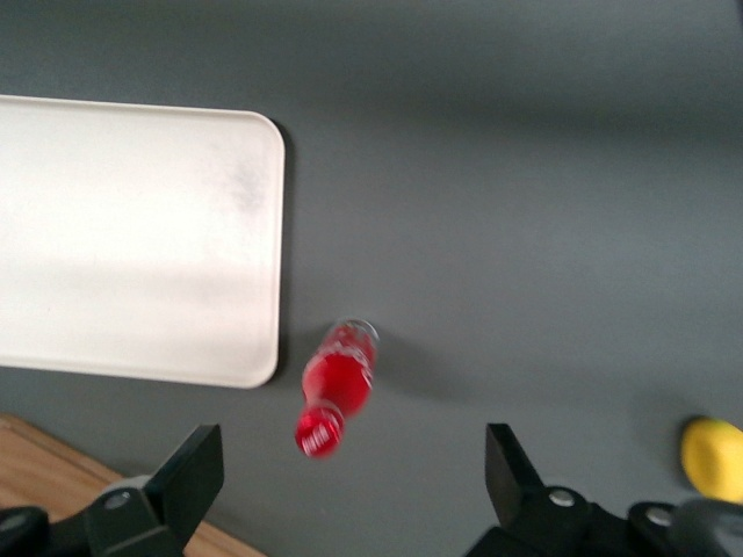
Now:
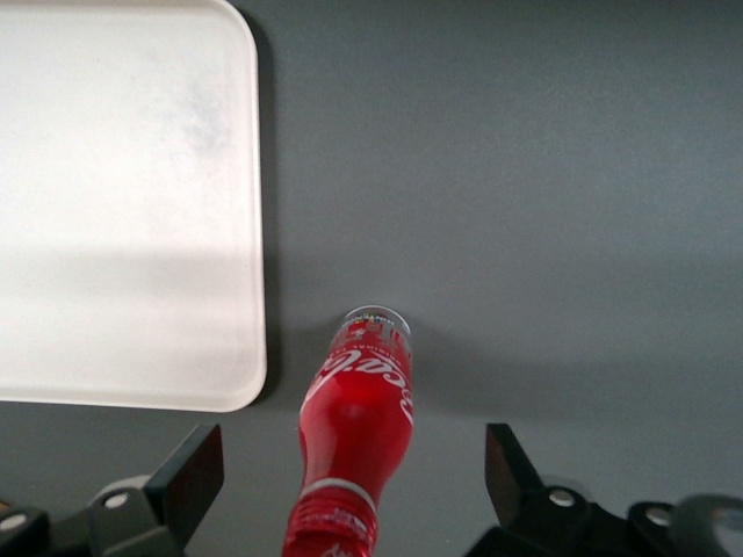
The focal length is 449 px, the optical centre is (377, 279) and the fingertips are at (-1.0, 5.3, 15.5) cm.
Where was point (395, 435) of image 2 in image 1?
[359, 393]
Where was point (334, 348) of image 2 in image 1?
[325, 342]
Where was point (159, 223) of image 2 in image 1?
[210, 254]
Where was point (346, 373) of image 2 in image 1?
[331, 352]
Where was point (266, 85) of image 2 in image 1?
[289, 169]
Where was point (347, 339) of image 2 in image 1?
[334, 337]
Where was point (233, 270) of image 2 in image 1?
[258, 288]
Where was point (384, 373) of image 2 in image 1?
[353, 354]
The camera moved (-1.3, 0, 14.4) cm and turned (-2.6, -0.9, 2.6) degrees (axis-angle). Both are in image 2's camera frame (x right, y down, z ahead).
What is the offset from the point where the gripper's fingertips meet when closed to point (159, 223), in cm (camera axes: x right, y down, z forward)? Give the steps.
In image 1: (210, 254)
Lens distortion: small
Corrected for the turn = (210, 254) rotated by (2.6, 0.9, -2.6) degrees = (216, 241)
Parallax in x = 216 - 159 = 57 px
Pixels from centre = 216 - 377 = -161 px
Depth = (focal length * move right - pixels from centre * move ahead) / parallax = (449 * (-1.3) - (-161) * 14.4) / 57 = (-583.7 - (-2318.4)) / 57 = 1734.7 / 57 = 30.4 cm
Right of the camera = (x - centre x) * depth / focal length = (159 - 377) * 30.4 / 449 = -14.8 cm
Down from the camera = (y - centre y) * depth / focal length = (223 - 279) * 30.4 / 449 = -3.8 cm
From the fingertips = (right, down, depth) - fingertips = (-14.8, -3.8, 30.4) - (-1.0, 5.3, 15.5) = (-13.8, -9.1, 14.9) cm
If I closed now, would that point be between the fingertips? no
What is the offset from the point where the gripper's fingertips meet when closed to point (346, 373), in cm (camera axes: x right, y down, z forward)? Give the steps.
In image 1: (331, 352)
Lens distortion: small
Corrected for the turn = (331, 352) rotated by (2.6, 0.9, -2.6) degrees = (341, 333)
Parallax in y = 333 - 373 = -40 px
Pixels from centre = 333 - 279 = 54 px
Depth = (focal length * move down - pixels from centre * move ahead) / parallax = (449 * 0 - 54 * 14.4) / (-40) = (0 - 777.6) / (-40) = -777.6 / (-40) = 19.4 cm
Right of the camera = (x - centre x) * depth / focal length = (346 - 377) * 19.4 / 449 = -1.3 cm
Down from the camera = (y - centre y) * depth / focal length = (373 - 279) * 19.4 / 449 = 4.1 cm
From the fingertips = (right, down, depth) - fingertips = (-1.3, 4.1, 19.4) - (-1.0, 5.3, 15.5) = (-0.3, -1.2, 3.9) cm
If I closed now, would that point be between the fingertips? no
